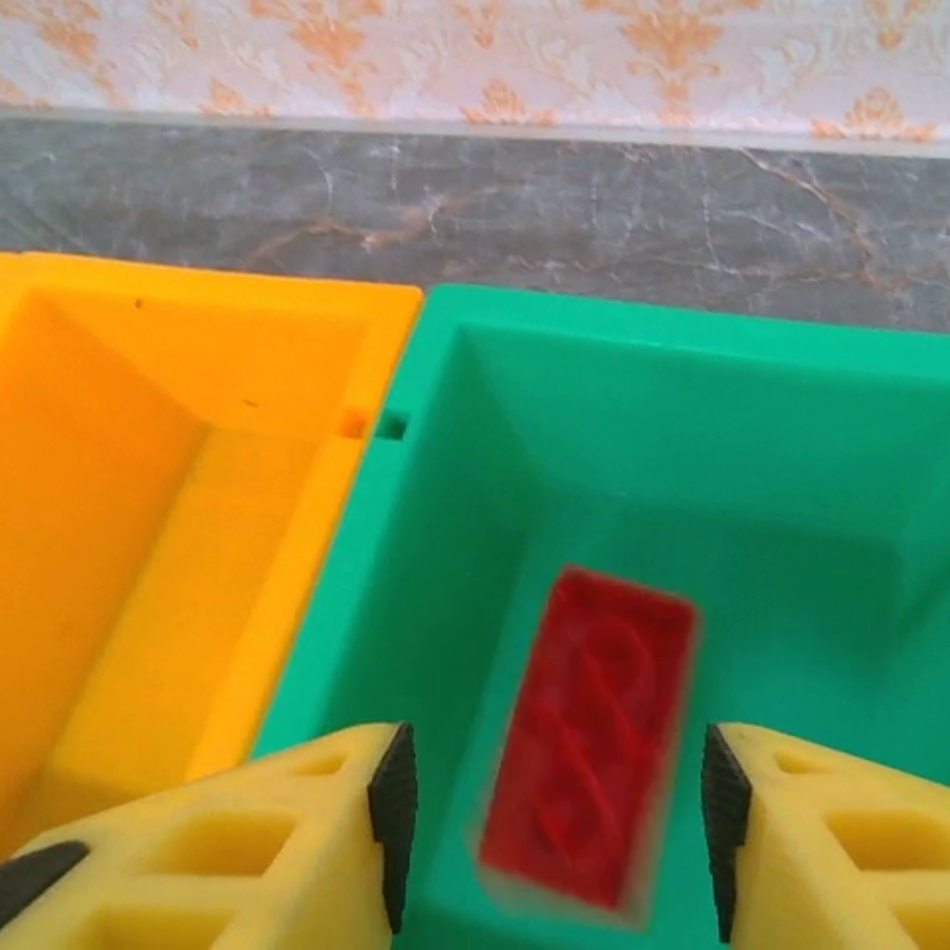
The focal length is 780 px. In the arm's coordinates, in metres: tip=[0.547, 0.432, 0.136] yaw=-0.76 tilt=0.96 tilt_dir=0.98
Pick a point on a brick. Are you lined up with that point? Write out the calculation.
Brick: pixel (588, 739)
Where the gripper would land if lowered vertically: (649, 808)
Offset right in the image ≈ -0.012 m
Offset up in the image ≈ 0.014 m
Image right, in the arm's axes = (cos(yaw), sin(yaw)) = (cos(-0.76), sin(-0.76)) = (0.725, -0.689)
Image up, in the arm's axes = (-sin(yaw), cos(yaw)) = (0.689, 0.725)
Move = offset right × image right + offset up × image up = -0.012 × (0.725, -0.689) + 0.014 × (0.689, 0.725) = (0.001, 0.018) m
Goal = tip + move = (0.547, 0.432) + (0.001, 0.018) = (0.548, 0.450) m
Distance to move = √(0.001² + 0.018²) = 0.018 m
Lined up (within 0.02 m)? 0.018 < 0.02, so yes
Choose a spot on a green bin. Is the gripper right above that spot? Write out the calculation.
Green bin: pixel (945, 424)
Where the gripper would land if lowered vertically: (649, 808)
Offset right in the image ≈ 0.063 m
Offset up in the image ≈ 0.060 m
Image right, in the arm's axes = (cos(yaw), sin(yaw)) = (cos(-0.76), sin(-0.76)) = (0.725, -0.689)
Image up, in the arm's axes = (-sin(yaw), cos(yaw)) = (0.689, 0.725)
Move = offset right × image right + offset up × image up = 0.063 × (0.725, -0.689) + 0.060 × (0.689, 0.725) = (0.087, 0.000) m
Goal = tip + move = (0.547, 0.432) + (0.087, 0.000) = (0.634, 0.432) m
Distance to move = √(0.087² + 0.000²) = 0.087 m
Lined up (within 0.02 m)? 0.087 ≥ 0.02, so no
